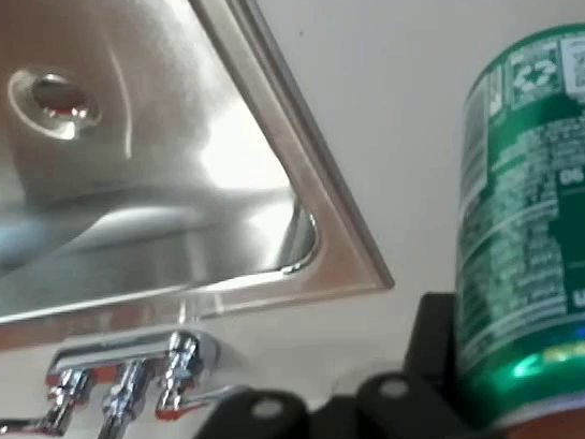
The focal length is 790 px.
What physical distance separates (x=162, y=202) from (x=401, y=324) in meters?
0.23

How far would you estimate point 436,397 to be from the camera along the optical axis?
118mm

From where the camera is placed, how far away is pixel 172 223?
67.6 cm

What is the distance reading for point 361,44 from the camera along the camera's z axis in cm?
44.0

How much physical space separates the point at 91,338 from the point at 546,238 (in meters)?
0.60

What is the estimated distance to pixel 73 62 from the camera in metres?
0.63

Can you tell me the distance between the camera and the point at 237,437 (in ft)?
0.37

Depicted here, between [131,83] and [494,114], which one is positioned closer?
[494,114]

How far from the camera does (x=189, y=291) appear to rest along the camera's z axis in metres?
0.62

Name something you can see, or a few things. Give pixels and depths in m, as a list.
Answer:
- sink (351, 260): 0.558 m

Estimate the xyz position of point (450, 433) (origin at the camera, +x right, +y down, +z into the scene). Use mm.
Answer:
(22, 30, 108)

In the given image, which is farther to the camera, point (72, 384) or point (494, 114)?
point (72, 384)

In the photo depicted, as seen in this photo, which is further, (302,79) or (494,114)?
(302,79)

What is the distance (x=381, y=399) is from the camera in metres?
0.12

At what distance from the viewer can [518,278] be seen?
12.6cm

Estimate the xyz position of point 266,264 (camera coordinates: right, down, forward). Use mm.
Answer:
(-18, 34, 601)

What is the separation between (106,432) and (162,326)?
0.09 meters

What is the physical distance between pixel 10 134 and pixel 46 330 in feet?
0.53
